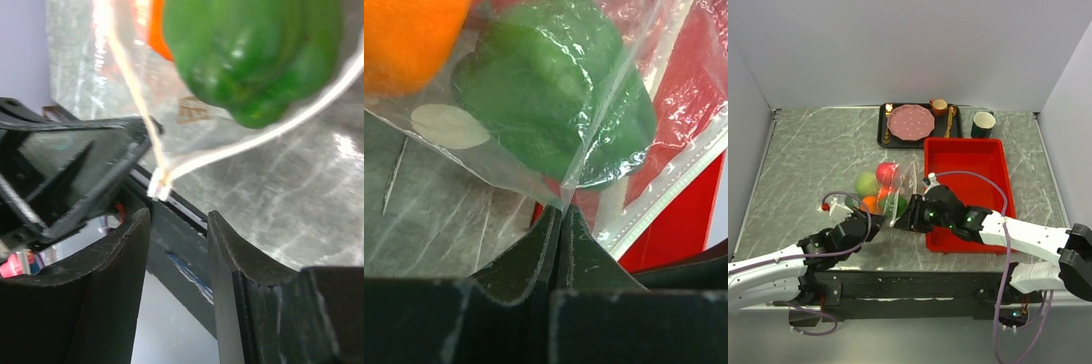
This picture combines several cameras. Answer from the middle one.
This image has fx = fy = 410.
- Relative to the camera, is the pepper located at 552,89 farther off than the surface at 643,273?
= no
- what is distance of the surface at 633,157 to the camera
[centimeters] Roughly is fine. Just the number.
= 16
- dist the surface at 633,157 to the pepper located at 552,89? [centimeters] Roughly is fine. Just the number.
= 4
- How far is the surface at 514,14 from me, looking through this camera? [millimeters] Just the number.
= 146
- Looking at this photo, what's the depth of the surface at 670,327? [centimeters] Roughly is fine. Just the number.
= 3
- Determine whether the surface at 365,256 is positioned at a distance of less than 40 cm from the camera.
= yes
